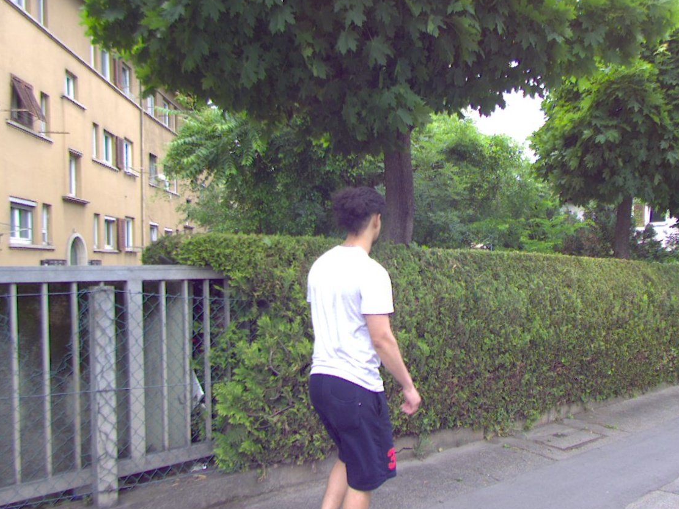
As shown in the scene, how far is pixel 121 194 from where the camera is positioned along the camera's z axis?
2360 centimetres

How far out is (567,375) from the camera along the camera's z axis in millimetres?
5944

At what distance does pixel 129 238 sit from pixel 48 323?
75.1 ft

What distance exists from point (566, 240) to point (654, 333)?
6.39 meters

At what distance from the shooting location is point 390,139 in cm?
463

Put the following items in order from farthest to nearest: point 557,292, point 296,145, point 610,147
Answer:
point 610,147
point 557,292
point 296,145

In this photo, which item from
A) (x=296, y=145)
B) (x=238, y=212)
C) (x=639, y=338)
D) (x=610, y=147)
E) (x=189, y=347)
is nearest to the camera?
(x=189, y=347)

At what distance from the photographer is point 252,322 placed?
3.81m

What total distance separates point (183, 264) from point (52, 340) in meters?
0.77

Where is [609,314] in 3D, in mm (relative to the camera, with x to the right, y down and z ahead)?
(2845, 609, 6270)

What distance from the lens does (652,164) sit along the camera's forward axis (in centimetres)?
707

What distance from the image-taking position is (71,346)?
319 centimetres

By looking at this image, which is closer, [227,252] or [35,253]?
[227,252]

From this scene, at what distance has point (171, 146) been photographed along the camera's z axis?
1315 cm

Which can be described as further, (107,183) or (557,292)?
(107,183)

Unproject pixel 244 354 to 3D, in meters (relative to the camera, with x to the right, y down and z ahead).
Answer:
(-0.56, 0.56, 3.55)

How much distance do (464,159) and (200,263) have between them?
977 cm

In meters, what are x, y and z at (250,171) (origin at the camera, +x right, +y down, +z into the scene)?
(-1.90, -1.71, 13.24)

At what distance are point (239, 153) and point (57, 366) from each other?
10547 millimetres

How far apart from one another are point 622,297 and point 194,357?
16.1ft

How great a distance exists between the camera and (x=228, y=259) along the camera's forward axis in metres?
3.58

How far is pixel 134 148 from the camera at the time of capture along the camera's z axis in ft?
82.7

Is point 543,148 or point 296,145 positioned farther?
point 543,148
